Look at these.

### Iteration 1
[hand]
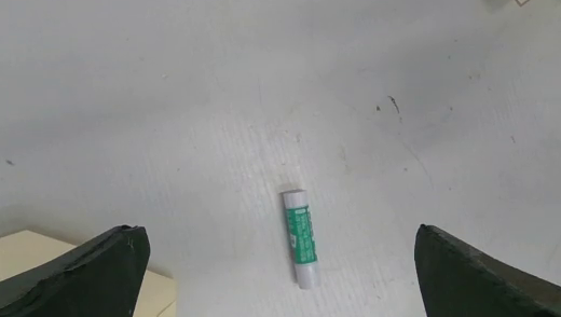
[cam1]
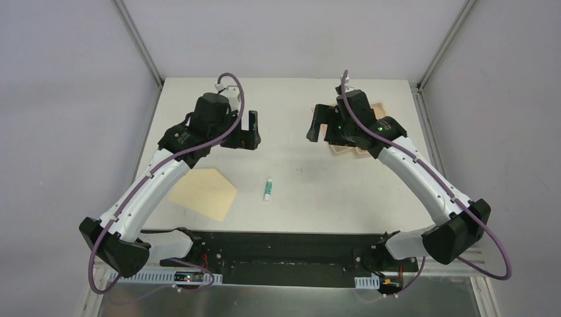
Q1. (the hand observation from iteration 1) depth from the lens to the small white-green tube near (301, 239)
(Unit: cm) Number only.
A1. 38.5


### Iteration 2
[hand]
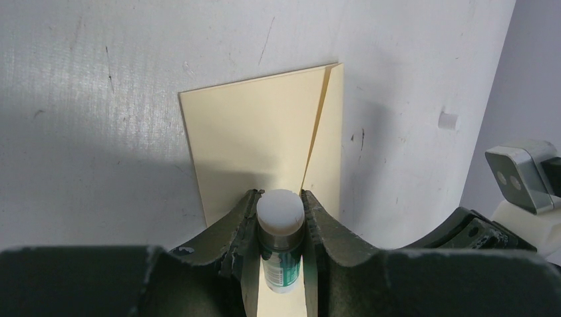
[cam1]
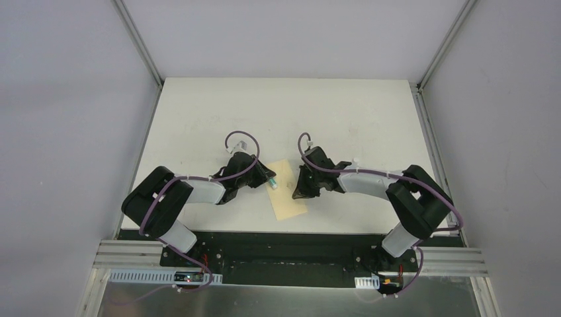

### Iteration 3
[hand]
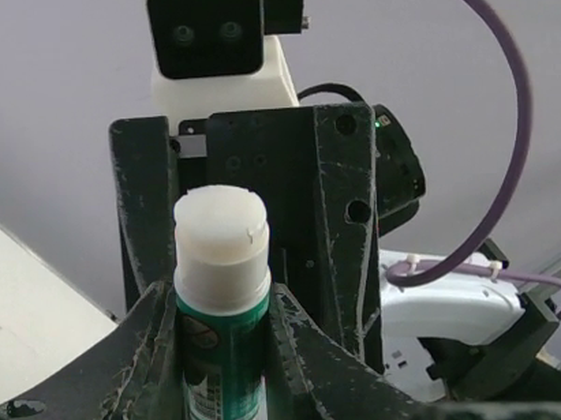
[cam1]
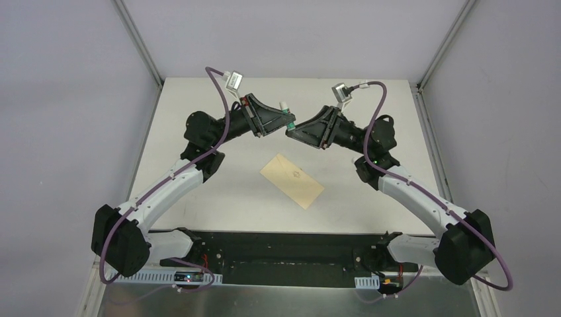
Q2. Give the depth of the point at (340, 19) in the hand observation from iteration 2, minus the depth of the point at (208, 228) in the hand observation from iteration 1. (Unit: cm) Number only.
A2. -21.8

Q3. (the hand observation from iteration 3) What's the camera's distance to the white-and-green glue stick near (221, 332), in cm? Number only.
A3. 12.1

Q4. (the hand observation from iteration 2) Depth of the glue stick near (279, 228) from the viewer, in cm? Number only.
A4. 10.4

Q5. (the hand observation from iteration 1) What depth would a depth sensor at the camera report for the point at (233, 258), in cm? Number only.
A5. 39.2

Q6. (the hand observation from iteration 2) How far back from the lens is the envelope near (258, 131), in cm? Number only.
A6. 15.0

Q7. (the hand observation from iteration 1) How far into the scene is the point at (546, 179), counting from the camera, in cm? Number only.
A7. 45.3

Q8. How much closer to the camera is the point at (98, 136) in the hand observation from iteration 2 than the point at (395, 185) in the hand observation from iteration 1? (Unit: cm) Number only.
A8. 31.8

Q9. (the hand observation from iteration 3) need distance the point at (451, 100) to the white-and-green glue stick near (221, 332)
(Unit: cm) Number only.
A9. 66.0

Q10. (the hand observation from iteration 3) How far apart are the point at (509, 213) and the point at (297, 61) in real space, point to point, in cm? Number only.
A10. 33.6

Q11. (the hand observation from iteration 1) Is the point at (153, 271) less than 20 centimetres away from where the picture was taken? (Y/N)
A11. N

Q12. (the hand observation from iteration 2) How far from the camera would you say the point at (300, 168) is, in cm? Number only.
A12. 17.8

